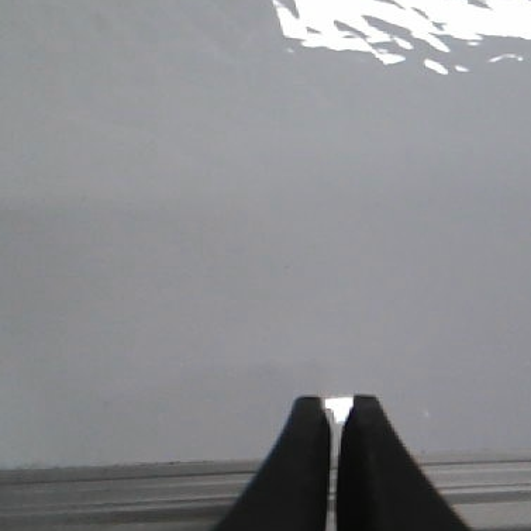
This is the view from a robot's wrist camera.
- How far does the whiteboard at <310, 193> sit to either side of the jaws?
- Left 0.006 m.
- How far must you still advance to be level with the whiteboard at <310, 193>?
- ~0.065 m.
